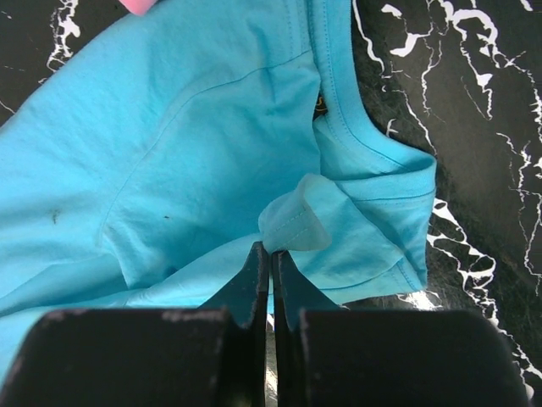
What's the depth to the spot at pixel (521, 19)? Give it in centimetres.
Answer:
18 cm
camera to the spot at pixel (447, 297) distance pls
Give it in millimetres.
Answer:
261 mm
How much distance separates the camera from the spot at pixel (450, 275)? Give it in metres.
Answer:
0.25 m
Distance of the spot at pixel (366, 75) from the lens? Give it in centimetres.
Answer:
20 cm
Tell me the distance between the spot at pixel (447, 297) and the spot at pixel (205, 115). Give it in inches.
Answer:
9 in
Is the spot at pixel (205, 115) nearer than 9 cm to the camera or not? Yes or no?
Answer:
no
